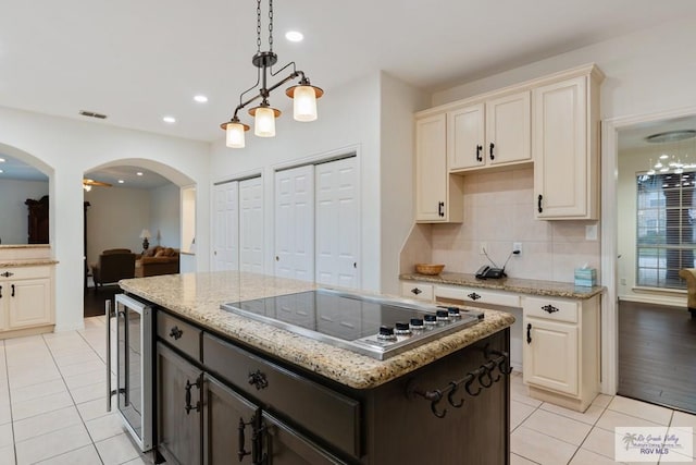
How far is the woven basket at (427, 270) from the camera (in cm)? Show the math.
Endpoints: (414, 267), (444, 268)
True size ≈ 28.8 cm
Apparent size = √((444 - 414)² + (268 - 267)²) = 30 px
Focal length ≈ 380 px
Depth = focal length · true size / apparent size = 380 · 28.8 / 30 = 364.8 cm
